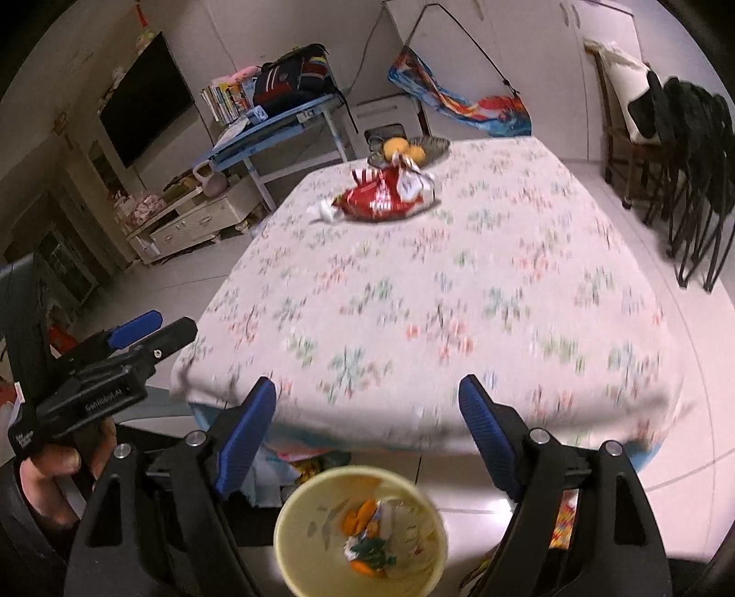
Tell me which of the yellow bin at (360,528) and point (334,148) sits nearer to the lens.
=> the yellow bin at (360,528)
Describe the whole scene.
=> A large table covered in a pale floral cloth fills the middle of a room with a light tiled floor, and a shiny red bag and a dish of yellow-orange round items sit at its far end. Behind it are a blue desk with books and a dark bag, white cabinets, a wall-mounted screen and a wooden chair. Black gripper jaws with blue pads are in front, above a pale yellow bin with some orange and green items inside, and a hand holds a black device at the left.
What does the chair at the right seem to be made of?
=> It seems to be made of wood.
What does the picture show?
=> A table with a floral cloth stands in a tiled room, with a red snack-like bag and a dish of round yellow-orange items on it and black gripper jaws in the foreground.
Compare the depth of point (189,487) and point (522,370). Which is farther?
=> point (522,370)
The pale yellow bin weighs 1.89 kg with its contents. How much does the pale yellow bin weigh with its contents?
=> It weighs 1.89 kg with its contents.
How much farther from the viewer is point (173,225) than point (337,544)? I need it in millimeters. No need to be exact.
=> around 1320 mm
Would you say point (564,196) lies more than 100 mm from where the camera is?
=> yes
